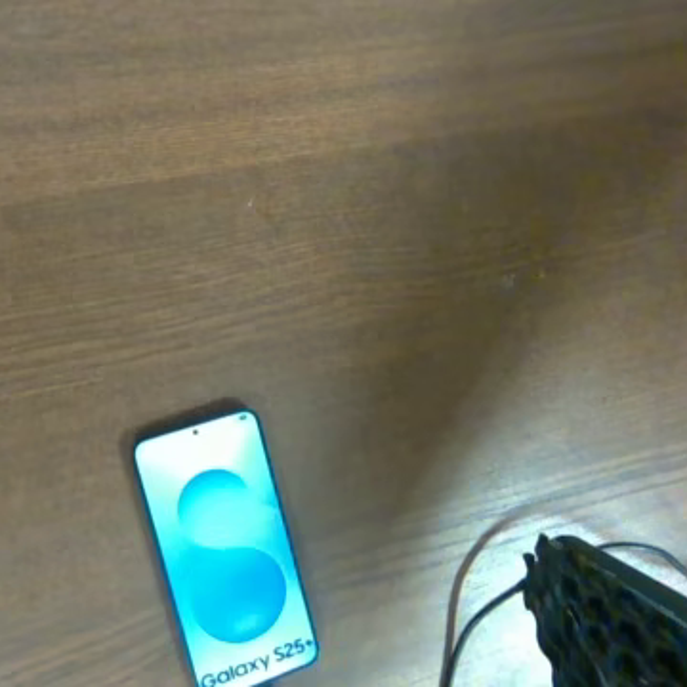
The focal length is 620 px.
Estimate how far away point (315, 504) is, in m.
0.38
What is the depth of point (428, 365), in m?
0.40
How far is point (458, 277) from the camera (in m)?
0.41
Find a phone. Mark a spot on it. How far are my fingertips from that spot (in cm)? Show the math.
Where the fingertips would meet: pixel (250, 564), depth ~ 9.5 cm
Phone: pixel (203, 460), depth ~ 35.0 cm
Forward = object depth - fingertip depth = 35.0 - 9.5 = 25.5 cm
Right of the fingertips ~ -2.9 cm
Down from the fingertips ~ 3.2 cm
Total distance = sqrt(forward**2 + right**2 + down**2) = sqrt(25.5**2 + (-2.9)**2 + 3.2**2) = 25.9 cm
